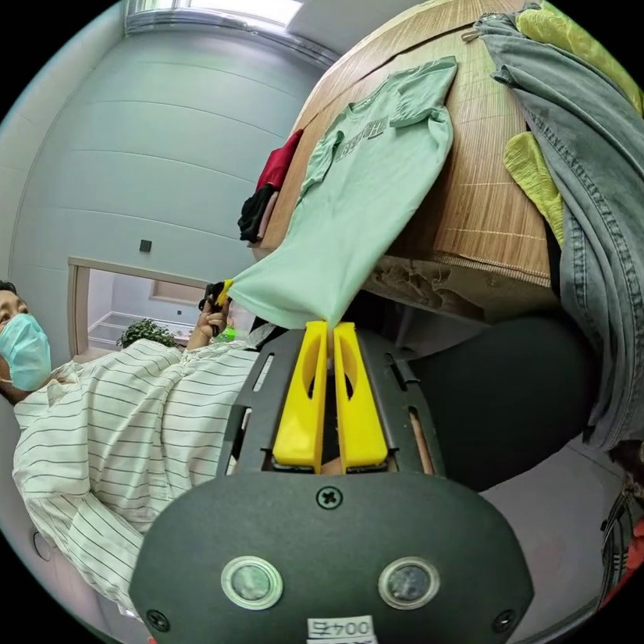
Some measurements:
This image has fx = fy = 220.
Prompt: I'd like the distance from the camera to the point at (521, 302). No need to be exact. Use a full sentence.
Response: The point at (521, 302) appears at a camera distance of 19 cm.

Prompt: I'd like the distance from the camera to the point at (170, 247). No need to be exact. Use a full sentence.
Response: The point at (170, 247) appears at a camera distance of 178 cm.

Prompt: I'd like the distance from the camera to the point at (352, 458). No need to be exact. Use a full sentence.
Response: The point at (352, 458) appears at a camera distance of 6 cm.

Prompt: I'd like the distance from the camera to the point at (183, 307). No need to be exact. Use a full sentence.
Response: The point at (183, 307) appears at a camera distance of 438 cm.

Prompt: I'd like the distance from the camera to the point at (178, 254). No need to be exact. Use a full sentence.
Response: The point at (178, 254) appears at a camera distance of 184 cm.

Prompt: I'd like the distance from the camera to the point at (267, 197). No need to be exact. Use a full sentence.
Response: The point at (267, 197) appears at a camera distance of 115 cm.

